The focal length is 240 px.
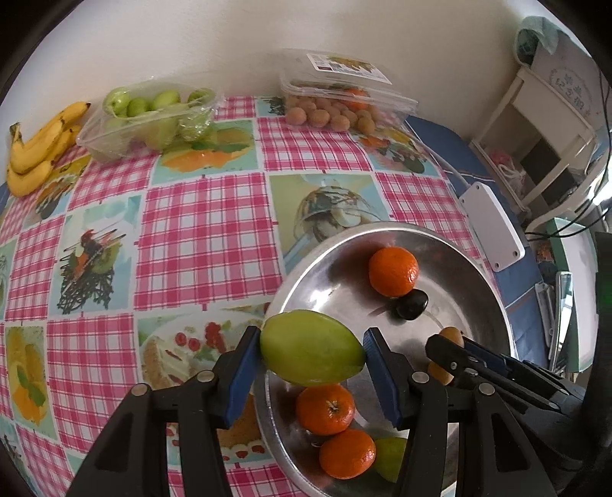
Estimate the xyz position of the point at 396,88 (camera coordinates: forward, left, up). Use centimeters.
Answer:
(22.5, -11.2, 23.6)

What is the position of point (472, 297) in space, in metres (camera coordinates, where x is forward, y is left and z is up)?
(0.193, -0.163, -0.028)

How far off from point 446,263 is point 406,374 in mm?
160

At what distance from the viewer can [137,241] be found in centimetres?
16.7

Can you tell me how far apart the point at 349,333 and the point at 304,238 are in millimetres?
110

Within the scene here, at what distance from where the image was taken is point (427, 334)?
0.611 ft

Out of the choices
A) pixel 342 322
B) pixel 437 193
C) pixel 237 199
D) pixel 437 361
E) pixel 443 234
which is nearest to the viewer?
pixel 437 361

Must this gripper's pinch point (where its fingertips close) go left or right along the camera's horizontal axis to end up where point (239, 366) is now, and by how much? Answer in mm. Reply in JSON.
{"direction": "left", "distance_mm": 26}

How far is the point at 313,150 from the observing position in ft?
0.810

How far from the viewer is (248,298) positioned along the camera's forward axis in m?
0.170

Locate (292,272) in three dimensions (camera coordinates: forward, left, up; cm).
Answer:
(14.9, 1.1, -0.2)

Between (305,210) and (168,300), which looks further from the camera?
(305,210)

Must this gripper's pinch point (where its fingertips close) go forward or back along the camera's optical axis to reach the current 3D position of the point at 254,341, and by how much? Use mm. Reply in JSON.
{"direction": "back", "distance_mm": 32}

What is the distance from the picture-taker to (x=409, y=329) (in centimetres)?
18.5

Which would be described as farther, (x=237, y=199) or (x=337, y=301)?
(x=237, y=199)

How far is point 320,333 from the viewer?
102 mm

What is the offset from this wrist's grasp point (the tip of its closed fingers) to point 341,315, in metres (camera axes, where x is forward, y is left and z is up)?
(0.046, -0.024, -0.001)

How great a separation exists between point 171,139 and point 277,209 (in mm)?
158

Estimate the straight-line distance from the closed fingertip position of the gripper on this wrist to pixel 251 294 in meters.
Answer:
0.062

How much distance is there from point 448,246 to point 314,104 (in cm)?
24.6

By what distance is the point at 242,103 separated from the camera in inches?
11.06

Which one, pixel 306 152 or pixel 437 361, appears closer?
pixel 437 361

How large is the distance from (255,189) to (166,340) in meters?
0.154

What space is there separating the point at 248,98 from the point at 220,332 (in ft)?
1.129

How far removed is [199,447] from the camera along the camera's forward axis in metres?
0.041

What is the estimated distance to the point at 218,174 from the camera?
0.684 feet

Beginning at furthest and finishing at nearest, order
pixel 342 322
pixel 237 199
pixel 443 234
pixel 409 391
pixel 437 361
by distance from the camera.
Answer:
pixel 443 234, pixel 237 199, pixel 342 322, pixel 437 361, pixel 409 391
